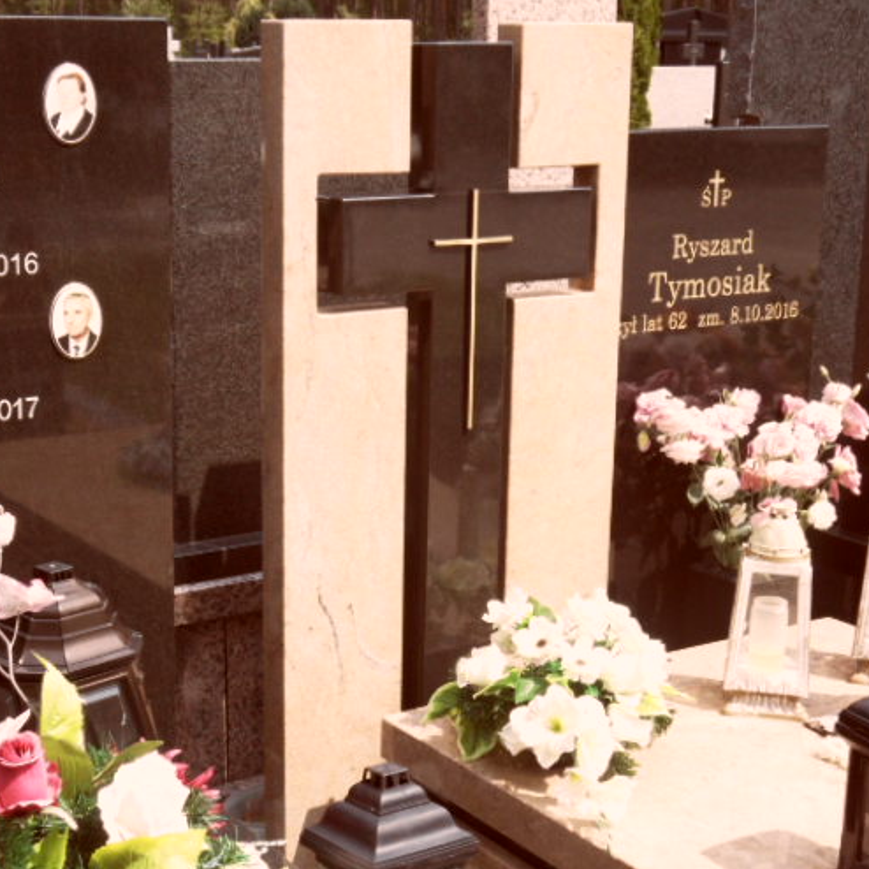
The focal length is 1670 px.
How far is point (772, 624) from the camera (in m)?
2.69
